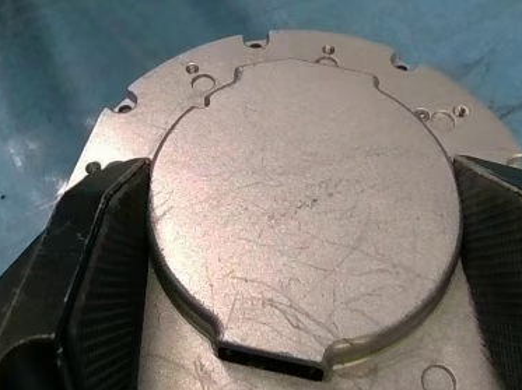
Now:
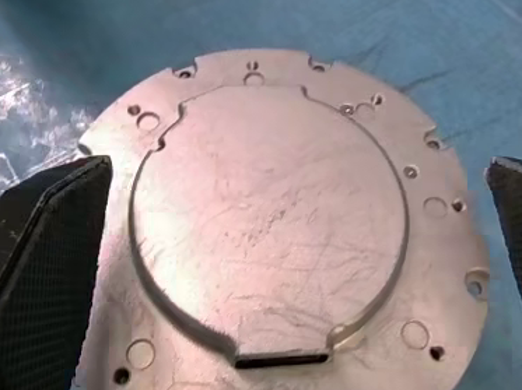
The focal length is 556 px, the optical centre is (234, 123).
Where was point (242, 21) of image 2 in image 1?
[333, 26]
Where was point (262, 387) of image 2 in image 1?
moved
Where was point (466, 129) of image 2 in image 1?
out of view
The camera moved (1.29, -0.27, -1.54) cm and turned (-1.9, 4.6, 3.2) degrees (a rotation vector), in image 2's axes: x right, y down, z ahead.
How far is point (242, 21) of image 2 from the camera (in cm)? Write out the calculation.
In image 1: (333, 26)
Lens distortion: small
Corrected for the turn = (333, 26) rotated by (1.9, -4.6, -3.2) degrees = (282, 4)
Shift in x = 282 - 242 = 40 px
Pixels from centre = 282 - 234 = 48 px
Depth = (focal length * move right - pixels from centre * move ahead) / shift = (556 * 1.29 - 48 * (-1.54)) / 40 = (717.24 - (-73.92)) / 40 = 791.16 / 40 = 19.8 cm
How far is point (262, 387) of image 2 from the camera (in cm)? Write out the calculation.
In image 1: it moved, so can't triangulate
Depth by eye ~ 8.8 cm
